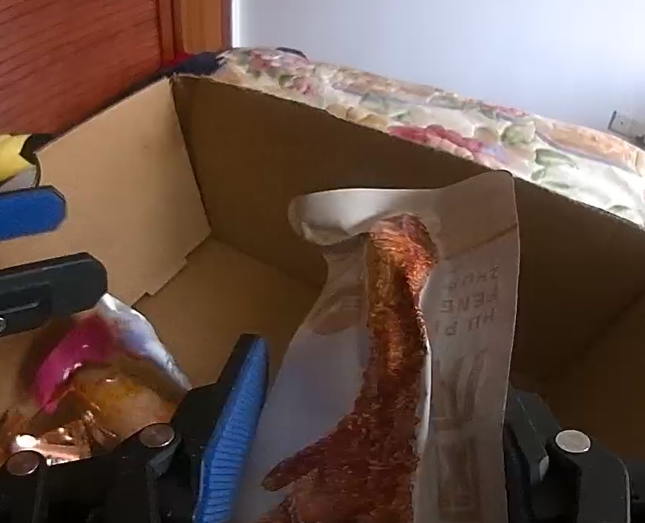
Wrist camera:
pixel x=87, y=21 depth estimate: 0.840 m.
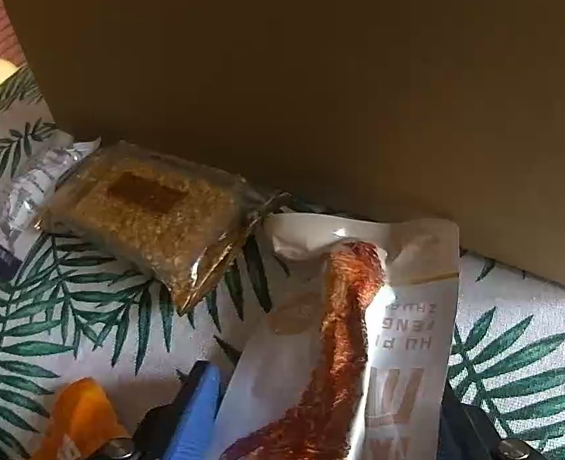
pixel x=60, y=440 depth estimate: 0.106 m.
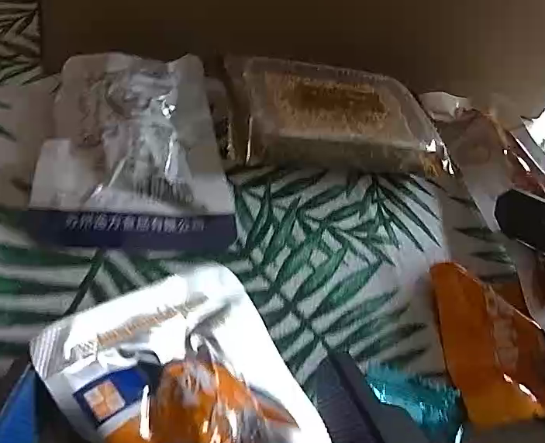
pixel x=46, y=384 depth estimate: 0.096 m.
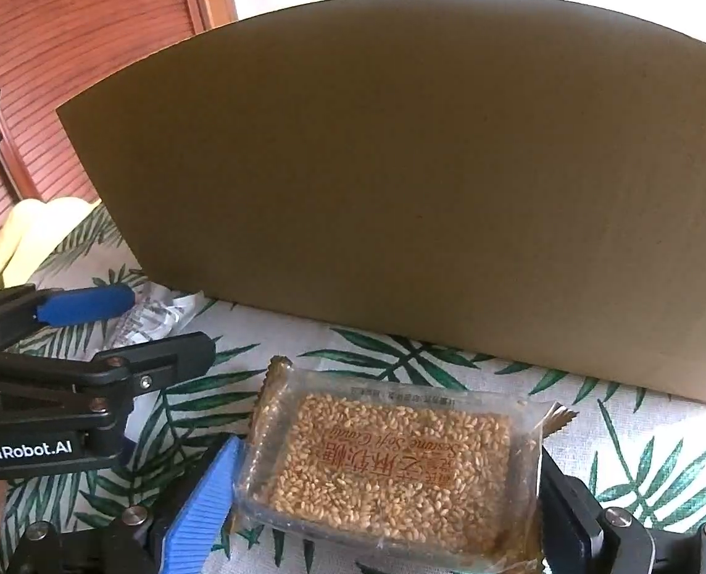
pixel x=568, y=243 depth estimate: 0.087 m.
